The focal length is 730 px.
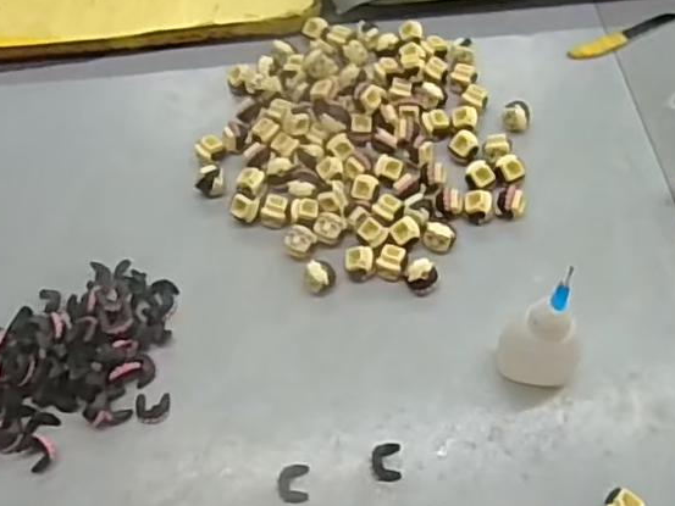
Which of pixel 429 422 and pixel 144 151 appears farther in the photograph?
pixel 144 151

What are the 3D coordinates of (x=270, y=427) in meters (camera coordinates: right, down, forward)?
(-0.030, 0.080, 0.353)

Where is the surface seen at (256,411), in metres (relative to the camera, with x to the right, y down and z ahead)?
(-0.037, 0.074, 0.358)

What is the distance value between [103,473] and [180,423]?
3.9 cm

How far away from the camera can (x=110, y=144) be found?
43.8cm

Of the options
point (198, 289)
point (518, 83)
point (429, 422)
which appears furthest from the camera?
point (518, 83)

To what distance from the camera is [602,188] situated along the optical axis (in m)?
0.39

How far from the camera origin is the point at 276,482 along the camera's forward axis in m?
0.34

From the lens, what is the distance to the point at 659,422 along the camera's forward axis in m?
0.33

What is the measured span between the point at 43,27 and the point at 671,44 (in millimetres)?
400

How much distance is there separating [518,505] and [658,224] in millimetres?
163

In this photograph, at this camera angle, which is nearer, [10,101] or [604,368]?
[604,368]

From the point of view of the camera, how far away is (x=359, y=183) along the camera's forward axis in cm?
39.4

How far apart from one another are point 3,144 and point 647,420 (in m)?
0.38

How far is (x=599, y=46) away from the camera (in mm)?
432

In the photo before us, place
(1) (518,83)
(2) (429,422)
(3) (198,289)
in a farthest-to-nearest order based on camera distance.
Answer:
(1) (518,83), (3) (198,289), (2) (429,422)

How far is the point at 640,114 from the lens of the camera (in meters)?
0.41

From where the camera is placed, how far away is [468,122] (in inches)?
15.97

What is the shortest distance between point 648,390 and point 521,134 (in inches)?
6.19

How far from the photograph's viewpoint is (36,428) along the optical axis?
360 millimetres

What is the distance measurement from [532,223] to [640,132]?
88mm

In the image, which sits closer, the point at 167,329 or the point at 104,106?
the point at 167,329

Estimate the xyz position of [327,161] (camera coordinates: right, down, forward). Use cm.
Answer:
(-0.5, -5.1, 40.3)
